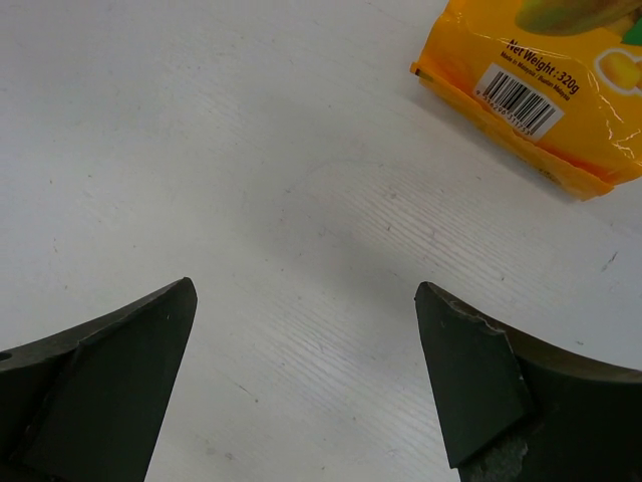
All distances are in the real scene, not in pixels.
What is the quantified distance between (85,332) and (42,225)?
0.982 feet

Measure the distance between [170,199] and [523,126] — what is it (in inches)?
9.79

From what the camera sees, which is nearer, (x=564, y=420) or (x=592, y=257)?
(x=564, y=420)

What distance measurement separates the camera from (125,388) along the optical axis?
9.7 cm

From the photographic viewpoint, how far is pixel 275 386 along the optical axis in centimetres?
28.7

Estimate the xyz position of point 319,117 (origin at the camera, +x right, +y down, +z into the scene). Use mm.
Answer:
(-1, -93, 285)

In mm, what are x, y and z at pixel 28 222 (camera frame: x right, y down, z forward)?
(-249, -21, 331)

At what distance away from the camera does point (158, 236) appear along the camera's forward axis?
1.008ft

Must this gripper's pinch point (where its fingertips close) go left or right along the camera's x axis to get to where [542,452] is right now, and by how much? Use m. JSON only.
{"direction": "right", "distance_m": 0.045}

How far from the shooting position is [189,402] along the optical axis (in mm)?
300

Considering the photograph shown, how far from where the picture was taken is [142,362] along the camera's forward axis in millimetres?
107

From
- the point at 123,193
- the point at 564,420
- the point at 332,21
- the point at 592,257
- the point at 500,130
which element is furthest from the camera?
the point at 123,193

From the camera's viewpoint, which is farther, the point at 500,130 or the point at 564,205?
the point at 564,205

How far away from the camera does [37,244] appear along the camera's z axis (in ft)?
1.078

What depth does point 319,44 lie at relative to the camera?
28.5 cm

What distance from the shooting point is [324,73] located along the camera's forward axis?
28.4cm

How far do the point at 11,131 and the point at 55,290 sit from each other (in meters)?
0.144

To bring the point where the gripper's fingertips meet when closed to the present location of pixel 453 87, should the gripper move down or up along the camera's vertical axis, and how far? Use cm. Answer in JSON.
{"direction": "up", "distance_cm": 10.7}

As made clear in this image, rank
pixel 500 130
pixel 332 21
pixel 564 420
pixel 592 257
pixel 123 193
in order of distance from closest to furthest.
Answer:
1. pixel 564 420
2. pixel 500 130
3. pixel 592 257
4. pixel 332 21
5. pixel 123 193

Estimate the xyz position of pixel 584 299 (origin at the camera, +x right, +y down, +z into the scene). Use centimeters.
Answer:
(16.9, 3.4, 24.9)

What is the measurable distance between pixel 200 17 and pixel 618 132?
29.2 cm

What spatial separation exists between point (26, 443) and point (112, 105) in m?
0.315

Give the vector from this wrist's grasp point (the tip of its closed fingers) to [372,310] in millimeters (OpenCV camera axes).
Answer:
(42, 28, 126)

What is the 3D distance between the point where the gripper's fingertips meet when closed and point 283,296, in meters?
0.141

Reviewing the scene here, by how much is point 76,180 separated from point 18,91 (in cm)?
9.8

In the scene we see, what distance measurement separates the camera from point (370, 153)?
0.909 ft
